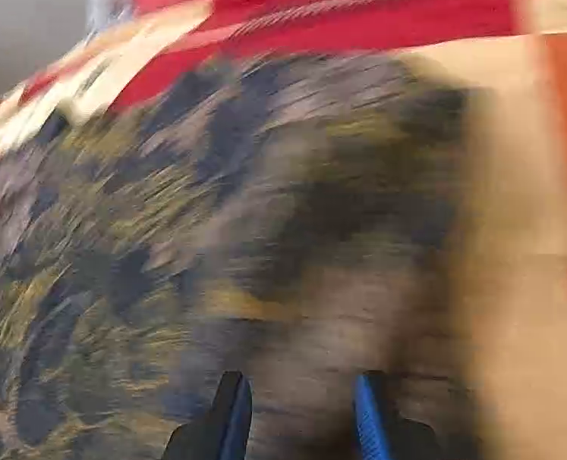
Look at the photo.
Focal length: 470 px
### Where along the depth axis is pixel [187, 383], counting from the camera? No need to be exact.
That's 17 cm.

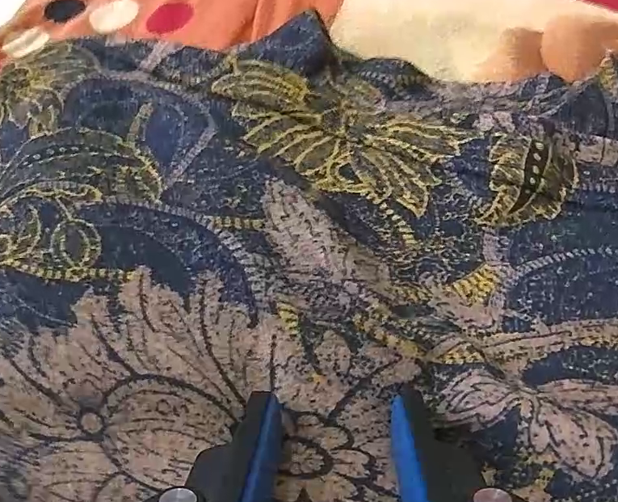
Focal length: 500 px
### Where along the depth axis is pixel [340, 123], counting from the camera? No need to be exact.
That's 18 cm.

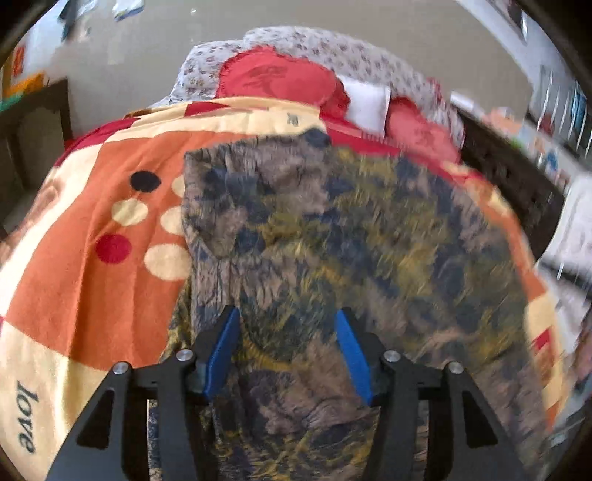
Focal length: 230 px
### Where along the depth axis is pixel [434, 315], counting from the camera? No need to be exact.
That's 16 cm.

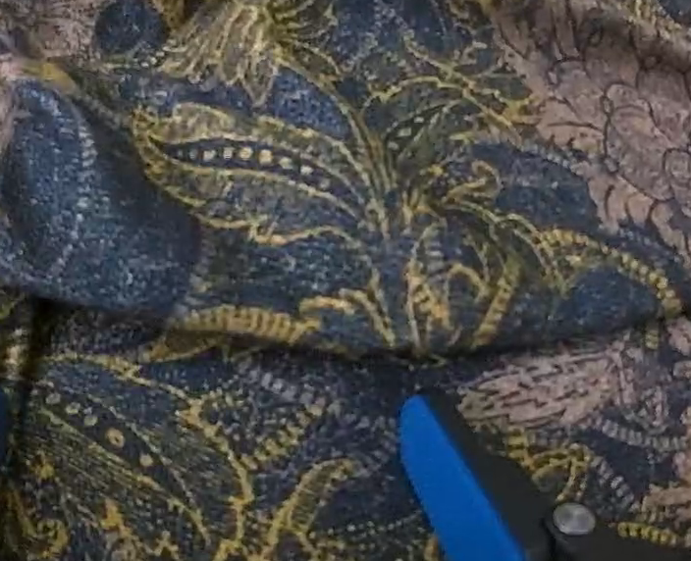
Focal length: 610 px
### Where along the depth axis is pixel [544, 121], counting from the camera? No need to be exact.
That's 18 cm.

